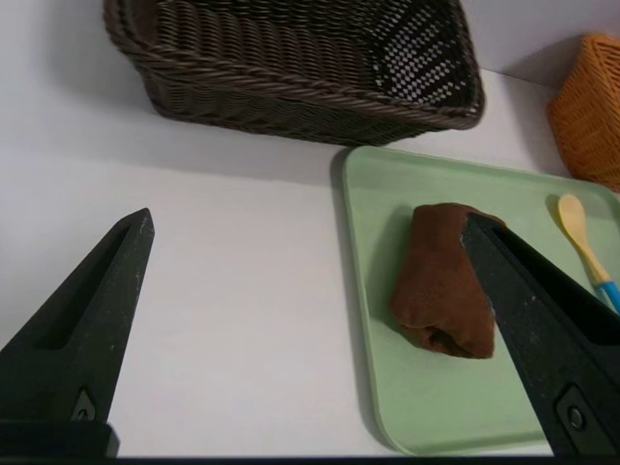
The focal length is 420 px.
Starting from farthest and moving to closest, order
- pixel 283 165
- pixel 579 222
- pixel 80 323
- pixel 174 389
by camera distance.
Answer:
pixel 579 222 → pixel 283 165 → pixel 174 389 → pixel 80 323

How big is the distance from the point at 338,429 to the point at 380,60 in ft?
1.200

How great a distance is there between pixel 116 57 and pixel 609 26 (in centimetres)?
55.7

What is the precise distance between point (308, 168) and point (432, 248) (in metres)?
0.129

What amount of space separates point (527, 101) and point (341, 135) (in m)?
0.335

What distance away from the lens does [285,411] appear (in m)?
0.289

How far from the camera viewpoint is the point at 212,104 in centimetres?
31.5

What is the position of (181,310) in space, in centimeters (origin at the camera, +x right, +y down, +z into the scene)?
(-9.1, 5.5, 28.7)

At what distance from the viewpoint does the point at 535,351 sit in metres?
0.093

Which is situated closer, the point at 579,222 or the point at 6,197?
the point at 6,197

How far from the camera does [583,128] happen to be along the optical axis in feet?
1.693

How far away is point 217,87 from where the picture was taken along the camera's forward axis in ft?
0.884

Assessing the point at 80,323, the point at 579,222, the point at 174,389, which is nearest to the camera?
the point at 80,323

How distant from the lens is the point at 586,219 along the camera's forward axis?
51.4cm

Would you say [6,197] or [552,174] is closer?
[6,197]

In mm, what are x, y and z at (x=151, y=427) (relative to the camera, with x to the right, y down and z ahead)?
(-99, 122, 251)

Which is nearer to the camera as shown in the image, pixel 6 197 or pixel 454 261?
pixel 6 197

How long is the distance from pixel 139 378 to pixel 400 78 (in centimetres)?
36.1

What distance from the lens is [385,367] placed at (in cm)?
33.1

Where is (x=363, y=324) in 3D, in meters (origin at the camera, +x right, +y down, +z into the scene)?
(0.041, 0.072, 0.332)

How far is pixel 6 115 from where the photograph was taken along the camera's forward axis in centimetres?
28.9

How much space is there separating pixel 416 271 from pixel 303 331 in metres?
0.099

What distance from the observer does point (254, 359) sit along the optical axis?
0.294m
